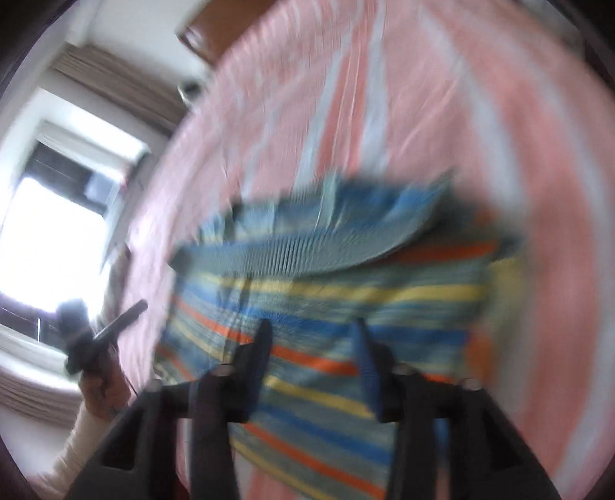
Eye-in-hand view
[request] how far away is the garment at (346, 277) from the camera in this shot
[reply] 17.2 cm.
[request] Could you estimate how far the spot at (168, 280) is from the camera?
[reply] 37.4 cm.
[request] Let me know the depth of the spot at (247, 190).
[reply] 30.1 cm.
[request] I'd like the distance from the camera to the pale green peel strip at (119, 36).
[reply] I can't answer that: there isn't a pale green peel strip in the photo.
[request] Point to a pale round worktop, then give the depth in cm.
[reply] No pale round worktop in view, so I can't say.
